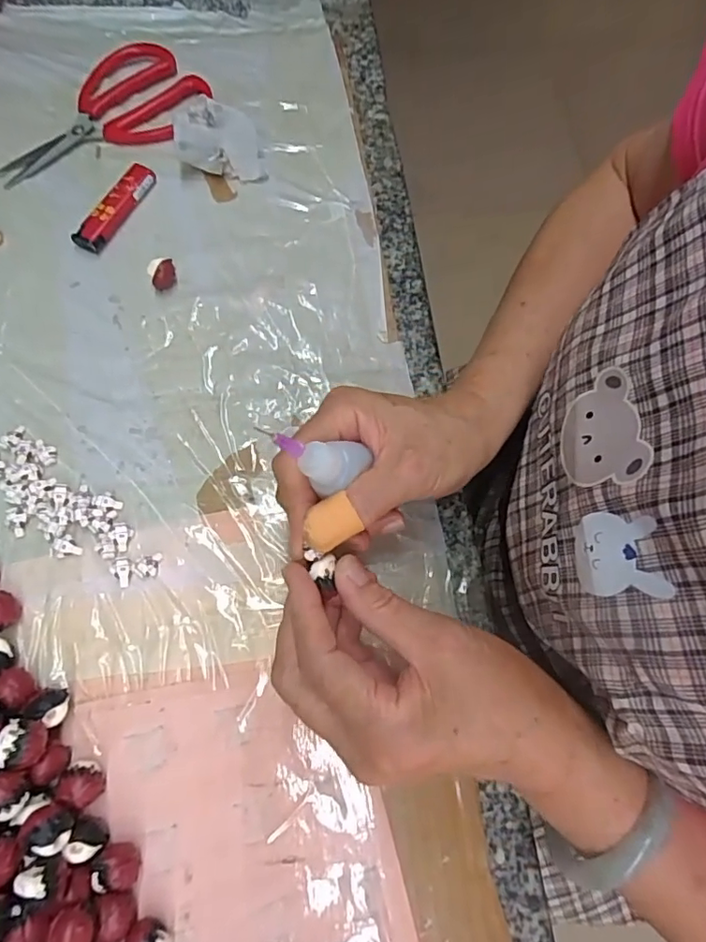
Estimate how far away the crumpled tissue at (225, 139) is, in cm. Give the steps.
Edges: (174, 140), (259, 141)
True size ≈ 6.0 cm
Size in pixels = sqrt((259 - 174)^2 + (141 - 140)^2) = 85 px
Focal length ≈ 530 px
Distance from the camera = focal length * true size / size in pixels = 530 * 6.0 / 85 = 37.4 cm
